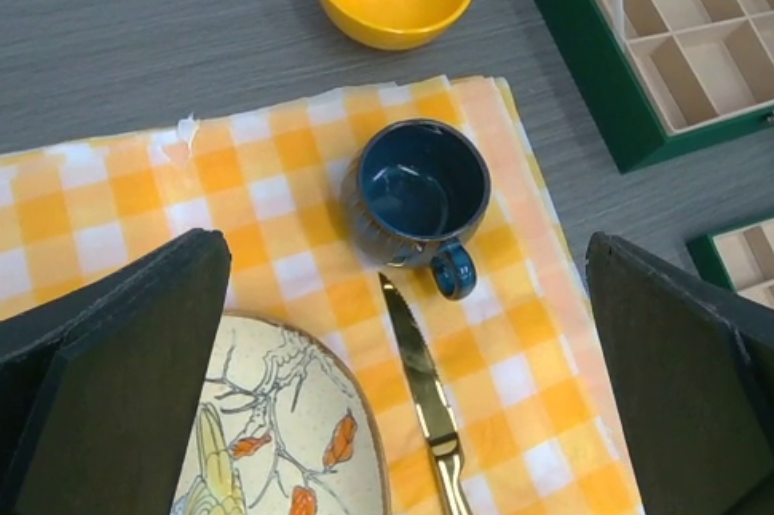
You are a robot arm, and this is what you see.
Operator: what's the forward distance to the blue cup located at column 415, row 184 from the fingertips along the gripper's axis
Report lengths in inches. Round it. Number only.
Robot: 7
